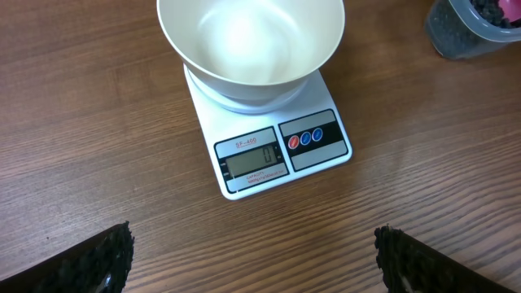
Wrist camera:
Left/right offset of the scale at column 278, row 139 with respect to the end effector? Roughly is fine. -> Right by 2 centimetres
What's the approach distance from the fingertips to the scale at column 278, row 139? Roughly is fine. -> 19 centimetres
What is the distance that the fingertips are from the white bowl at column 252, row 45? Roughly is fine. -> 25 centimetres
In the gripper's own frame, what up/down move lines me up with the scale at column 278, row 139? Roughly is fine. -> Down by 5 centimetres
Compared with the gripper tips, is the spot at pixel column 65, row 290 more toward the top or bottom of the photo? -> Bottom
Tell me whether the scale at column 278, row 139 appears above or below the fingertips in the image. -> Above
